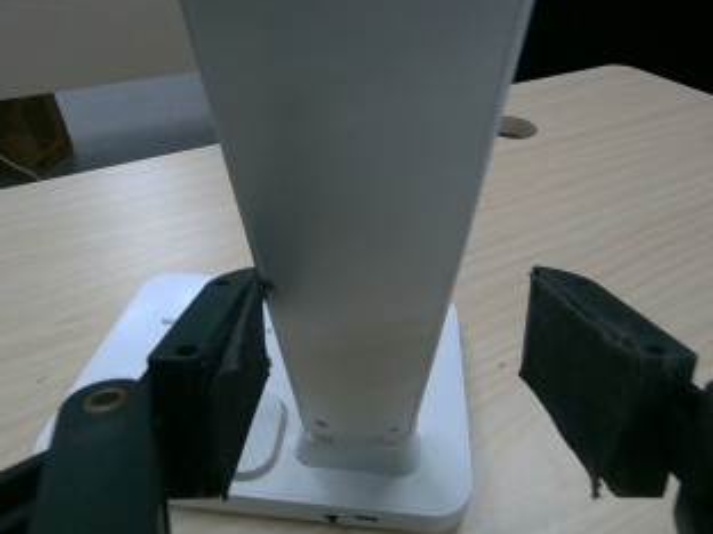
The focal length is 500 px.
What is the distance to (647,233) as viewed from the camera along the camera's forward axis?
0.334 m

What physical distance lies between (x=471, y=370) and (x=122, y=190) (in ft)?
0.922

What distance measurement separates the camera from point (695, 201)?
368mm

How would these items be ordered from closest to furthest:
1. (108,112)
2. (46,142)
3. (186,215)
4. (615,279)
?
(615,279) → (186,215) → (46,142) → (108,112)

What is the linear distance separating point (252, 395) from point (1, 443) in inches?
7.36

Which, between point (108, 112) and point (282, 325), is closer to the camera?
point (282, 325)

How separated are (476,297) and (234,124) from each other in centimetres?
23.3

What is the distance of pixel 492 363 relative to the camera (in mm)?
246

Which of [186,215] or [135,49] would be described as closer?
[186,215]

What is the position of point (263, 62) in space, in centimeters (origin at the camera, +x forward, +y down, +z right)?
(6.2, -2.6, -1.2)

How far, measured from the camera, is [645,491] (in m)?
0.073

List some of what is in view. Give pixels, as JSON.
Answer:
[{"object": "lamp stem", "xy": [364, 222]}]

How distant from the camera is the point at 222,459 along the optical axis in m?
0.074

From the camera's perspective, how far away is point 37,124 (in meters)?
1.594

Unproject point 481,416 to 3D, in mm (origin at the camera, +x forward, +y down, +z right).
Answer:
(223, 67, 56)

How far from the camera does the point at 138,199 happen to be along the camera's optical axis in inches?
13.98

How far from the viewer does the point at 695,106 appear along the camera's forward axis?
514 millimetres

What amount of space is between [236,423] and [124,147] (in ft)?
6.431
